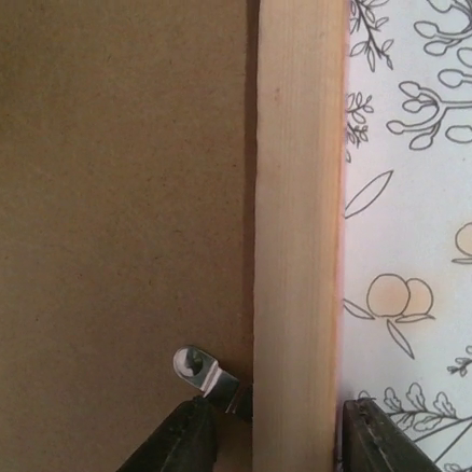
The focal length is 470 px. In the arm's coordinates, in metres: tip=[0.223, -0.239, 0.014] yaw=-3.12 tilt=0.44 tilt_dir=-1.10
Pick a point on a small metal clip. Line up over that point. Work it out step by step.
Small metal clip: at (195, 365)
Spot straight below the gripper: (278, 425)
Error right in the picture ≈ -0.020 m
Error up in the picture ≈ 0.009 m
Picture right, in the arm's axes = (cos(yaw), sin(yaw)) = (cos(-3.12), sin(-3.12)) = (-1.000, -0.022)
Picture up, in the arm's axes = (-sin(yaw), cos(yaw)) = (0.022, -1.000)
Move = error right × picture right + error up × picture up = -0.020 × (-1.000, -0.022) + 0.009 × (0.022, -1.000) = (0.020, -0.009) m
Goal = tip + move = (0.223, -0.239) + (0.020, -0.009) = (0.243, -0.248) m
Distance to move = √(0.020² + (-0.009)²) = 0.022 m
Lined up before moving (within 0.02 m)? 0.022 ≥ 0.02, so no
